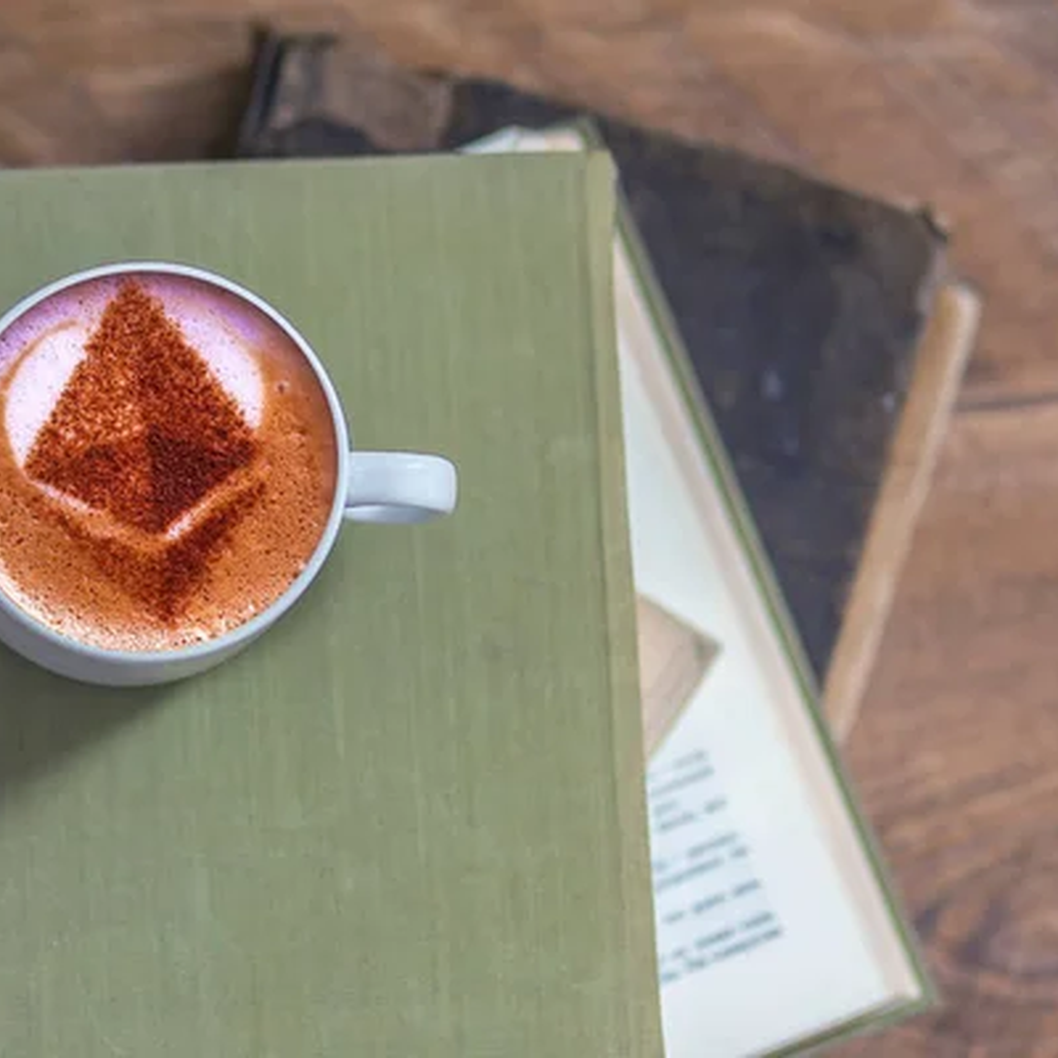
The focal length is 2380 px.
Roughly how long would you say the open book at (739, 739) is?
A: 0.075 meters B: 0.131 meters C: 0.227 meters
C
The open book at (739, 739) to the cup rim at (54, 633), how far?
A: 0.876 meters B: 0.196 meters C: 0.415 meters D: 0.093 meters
B
